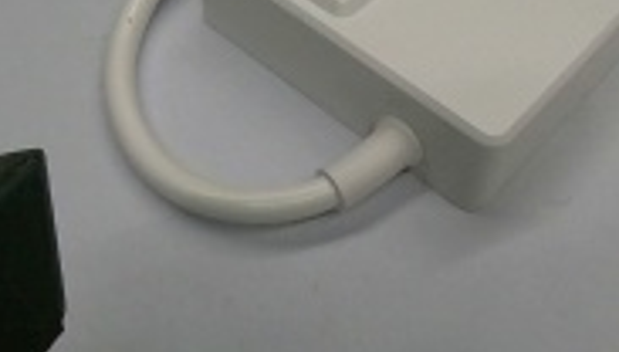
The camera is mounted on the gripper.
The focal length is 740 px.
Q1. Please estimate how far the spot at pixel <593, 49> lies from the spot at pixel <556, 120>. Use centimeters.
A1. 1.8

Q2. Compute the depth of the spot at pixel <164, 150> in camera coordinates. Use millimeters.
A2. 161

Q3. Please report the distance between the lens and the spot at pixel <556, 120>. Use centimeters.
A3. 16.1

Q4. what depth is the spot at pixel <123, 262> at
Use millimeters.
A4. 153

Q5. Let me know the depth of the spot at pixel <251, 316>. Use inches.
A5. 5.8

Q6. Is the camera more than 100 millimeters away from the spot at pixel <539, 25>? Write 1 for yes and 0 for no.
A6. 1

